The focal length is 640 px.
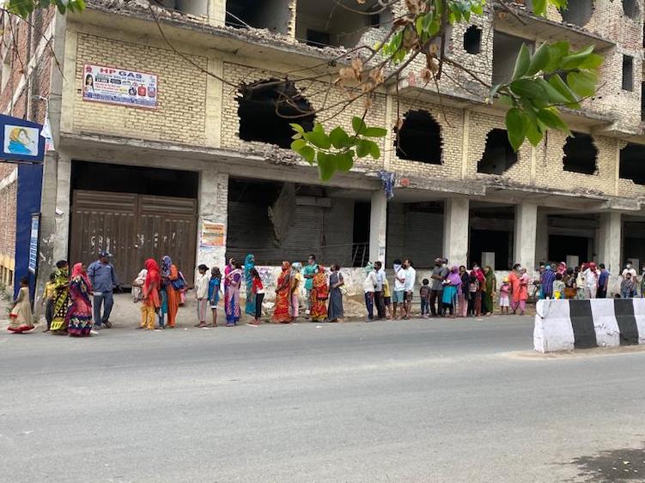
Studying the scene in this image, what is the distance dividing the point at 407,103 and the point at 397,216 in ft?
22.1

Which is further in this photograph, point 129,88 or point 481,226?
point 481,226

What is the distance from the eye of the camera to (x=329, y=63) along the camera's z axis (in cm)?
355

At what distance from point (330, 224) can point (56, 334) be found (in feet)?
41.4

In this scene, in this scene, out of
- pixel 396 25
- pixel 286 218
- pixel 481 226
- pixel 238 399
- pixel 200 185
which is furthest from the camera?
pixel 481 226

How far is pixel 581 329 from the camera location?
33.2 feet

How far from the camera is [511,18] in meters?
18.8

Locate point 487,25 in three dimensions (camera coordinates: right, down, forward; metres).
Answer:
(5.03, -6.60, 19.19)

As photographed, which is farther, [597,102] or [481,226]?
[481,226]

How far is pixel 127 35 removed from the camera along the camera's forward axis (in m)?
14.2

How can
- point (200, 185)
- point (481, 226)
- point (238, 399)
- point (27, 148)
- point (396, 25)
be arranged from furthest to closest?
1. point (481, 226)
2. point (200, 185)
3. point (27, 148)
4. point (238, 399)
5. point (396, 25)

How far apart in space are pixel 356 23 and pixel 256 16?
3.00 meters

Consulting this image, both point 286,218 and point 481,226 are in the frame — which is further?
point 481,226

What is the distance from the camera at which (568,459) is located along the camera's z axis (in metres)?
4.67

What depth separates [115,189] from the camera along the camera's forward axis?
18.6 metres

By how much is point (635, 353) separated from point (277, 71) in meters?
10.4

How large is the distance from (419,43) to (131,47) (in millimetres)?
12431

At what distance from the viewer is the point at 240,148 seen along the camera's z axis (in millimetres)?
15558

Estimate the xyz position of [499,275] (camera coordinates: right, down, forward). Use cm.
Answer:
(567, 110, 2015)

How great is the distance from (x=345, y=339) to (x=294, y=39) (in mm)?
8329

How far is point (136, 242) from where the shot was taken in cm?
1502

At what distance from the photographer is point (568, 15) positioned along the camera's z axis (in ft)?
73.6

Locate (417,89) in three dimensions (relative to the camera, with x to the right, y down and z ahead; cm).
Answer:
(258, -411, 1710)
